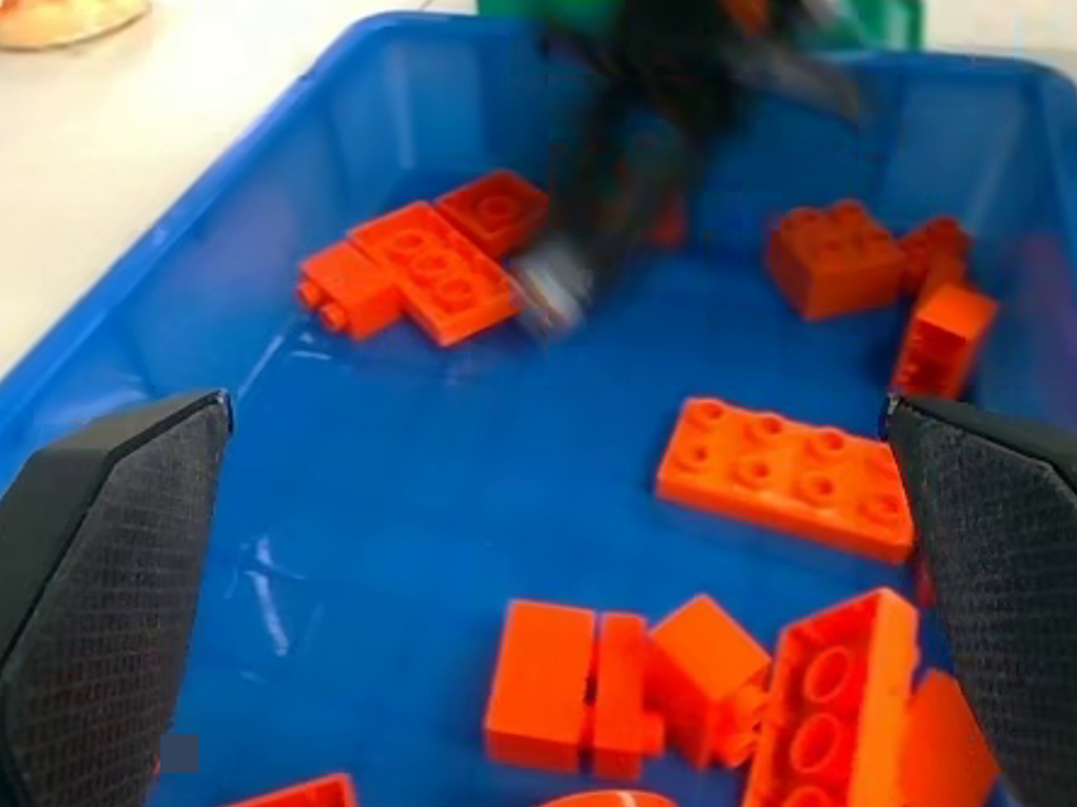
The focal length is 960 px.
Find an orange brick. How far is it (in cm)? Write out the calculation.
Position in the image: (709, 662)
Edge pixels: (701, 767), (714, 603)
Apparent size = sqrt((714 - 701)^2 + (767 - 603)^2) = 165 px
Real size ≈ 3.2 cm
Depth = focal length * real size / apparent size = 960 * 3.2 / 165 = 18.6 cm
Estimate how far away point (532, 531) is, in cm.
23.9
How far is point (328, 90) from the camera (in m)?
0.306
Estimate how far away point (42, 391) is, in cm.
20.8
